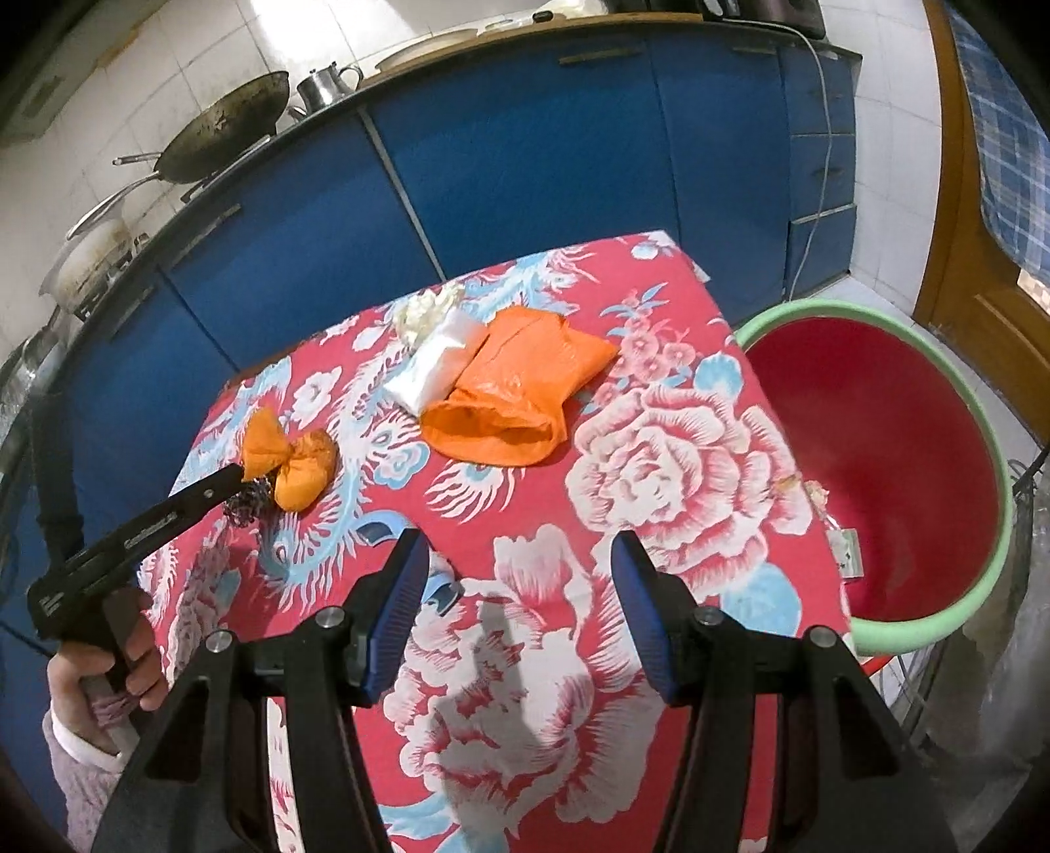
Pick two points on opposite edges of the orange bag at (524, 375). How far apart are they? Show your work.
Actual size: about 9.9 cm
Edge pixels: (473, 462), (560, 315)
Size in the image = sqrt((560 - 473)^2 + (462 - 315)^2) = 171 px
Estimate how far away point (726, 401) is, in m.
0.19
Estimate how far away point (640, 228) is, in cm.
65.9
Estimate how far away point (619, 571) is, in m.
0.11
